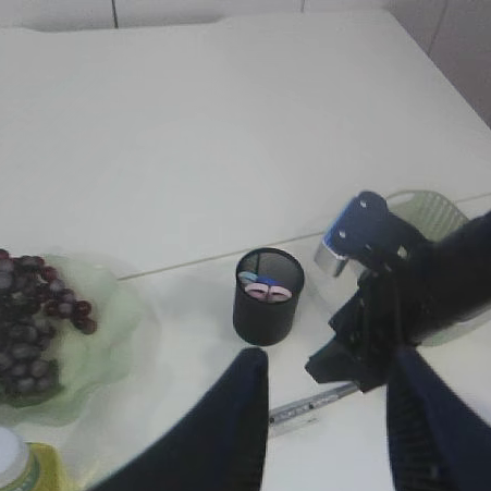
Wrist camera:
Which way should you move, and how far in each direction, so you point directly at the bottle? I need it in cm.
Answer:
left by 22.3 centimeters / down by 23.1 centimeters
How much more forward travel do the fingers need to be level with the bottle? I need it in cm.
Answer:
around 20.5 centimeters
